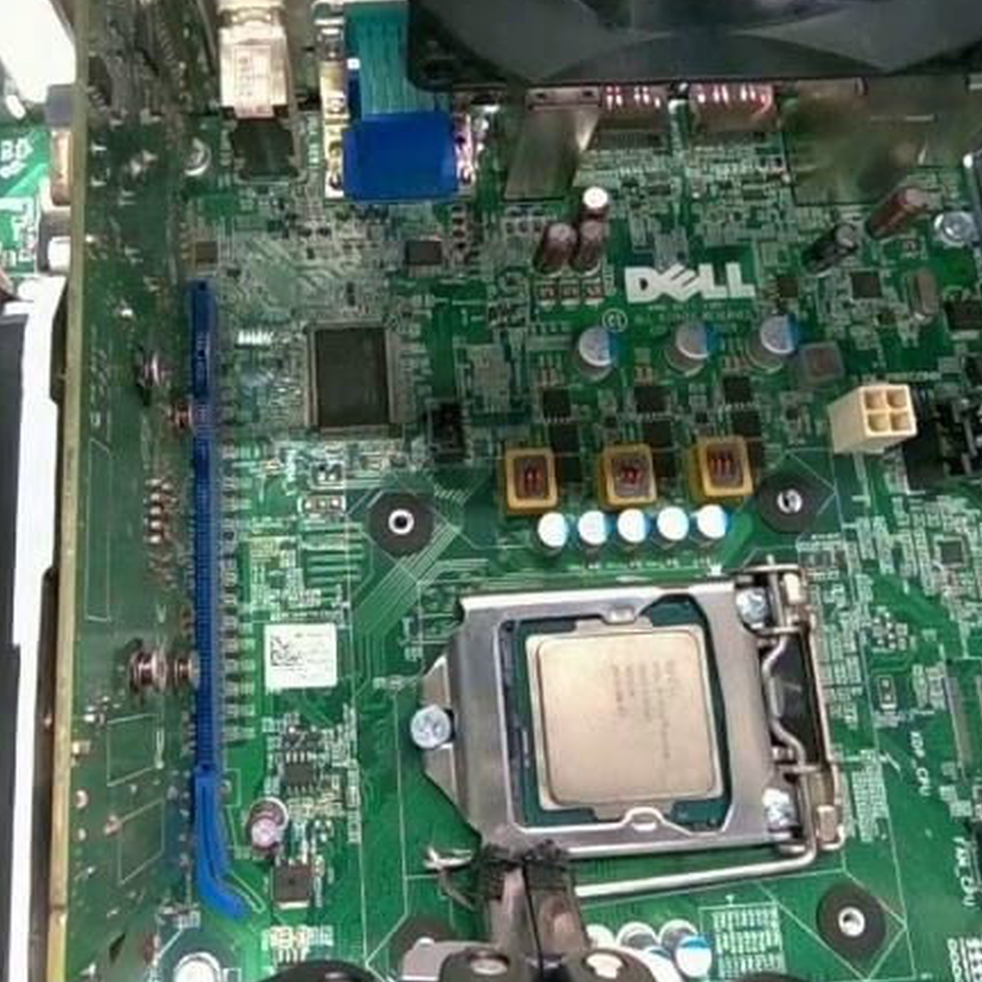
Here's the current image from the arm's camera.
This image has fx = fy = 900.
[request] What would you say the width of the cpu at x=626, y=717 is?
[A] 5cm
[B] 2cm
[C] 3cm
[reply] C
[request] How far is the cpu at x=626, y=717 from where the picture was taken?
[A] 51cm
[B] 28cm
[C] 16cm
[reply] C
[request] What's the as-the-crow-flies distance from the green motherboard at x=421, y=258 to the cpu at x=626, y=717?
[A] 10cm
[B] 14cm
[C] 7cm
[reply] A
